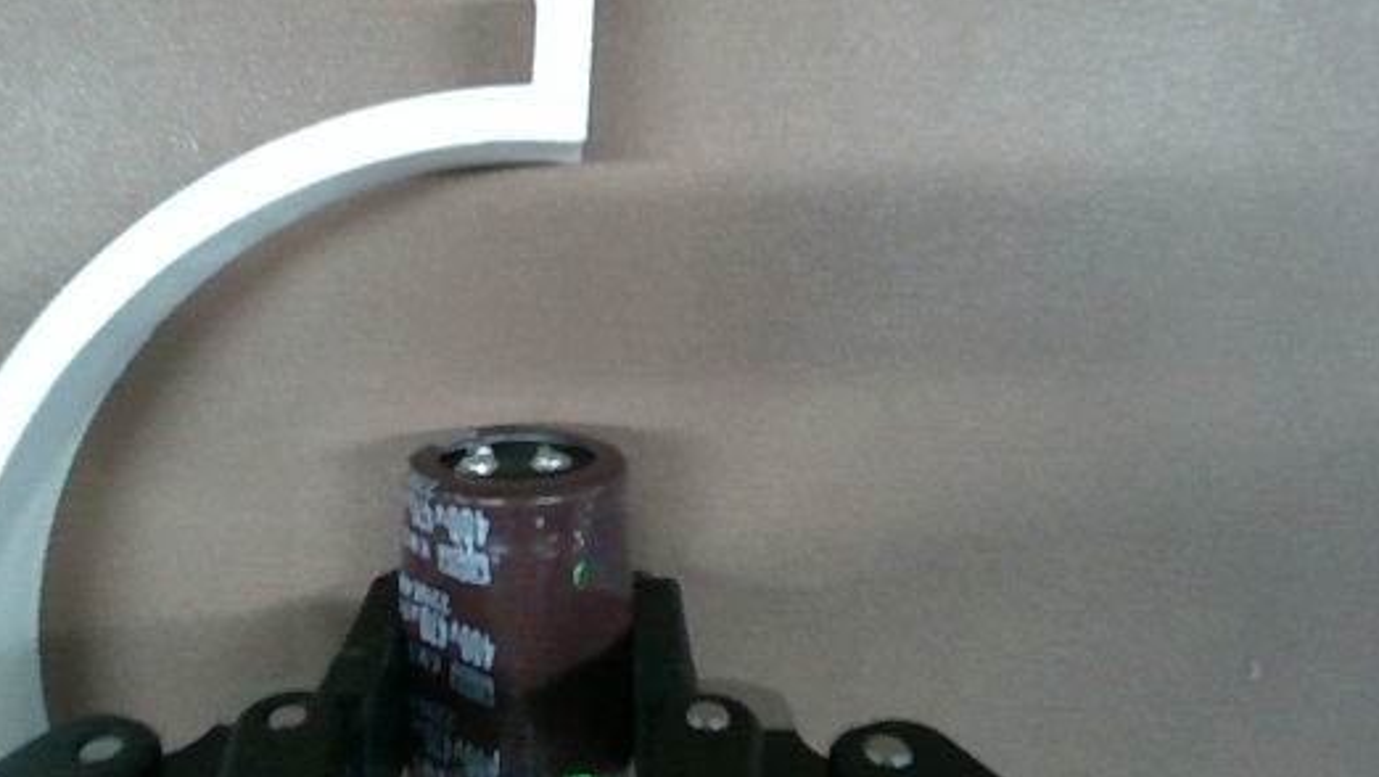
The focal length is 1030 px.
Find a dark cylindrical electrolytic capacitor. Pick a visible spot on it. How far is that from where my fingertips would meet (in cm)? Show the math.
Where the fingertips would meet: at (522, 673), depth ≈ 16.4 cm
Dark cylindrical electrolytic capacitor: at (516, 564), depth ≈ 12.8 cm
Forward = object depth − fingertip depth = 12.8 − 16.4 = -3.6 cm
Right of the fingertips ≈ 0.1 cm
Down from the fingertips ≈ -2.7 cm
Total distance = √(forward² + right² + down²) = √((-3.6)² + 0.1² + (-2.7)²) = 4.5 cm
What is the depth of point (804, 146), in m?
0.156
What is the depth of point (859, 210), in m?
0.157
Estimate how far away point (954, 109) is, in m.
0.157
